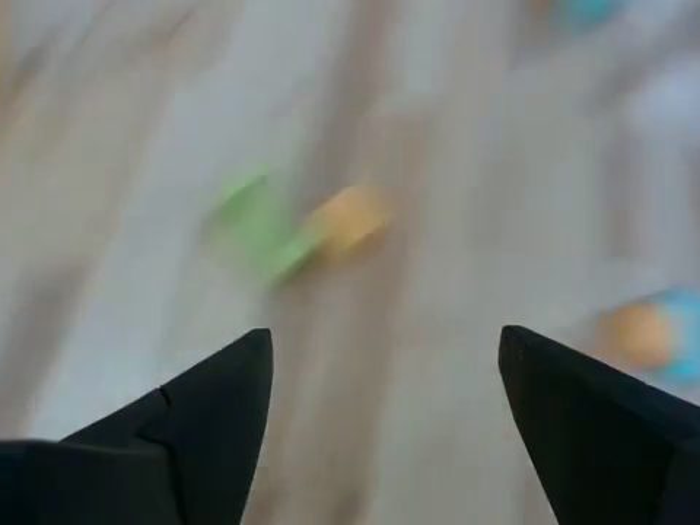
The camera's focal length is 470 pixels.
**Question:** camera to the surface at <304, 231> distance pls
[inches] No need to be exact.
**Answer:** About 10 inches.

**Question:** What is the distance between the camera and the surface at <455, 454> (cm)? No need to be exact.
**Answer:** Somewhere near 27 centimetres.

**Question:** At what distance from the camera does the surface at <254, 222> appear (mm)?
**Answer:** Approximately 271 millimetres.

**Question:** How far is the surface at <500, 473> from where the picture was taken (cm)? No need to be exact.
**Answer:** About 27 centimetres.

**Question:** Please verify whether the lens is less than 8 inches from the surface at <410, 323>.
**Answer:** Nope

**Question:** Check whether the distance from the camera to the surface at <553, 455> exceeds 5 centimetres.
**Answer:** Yep

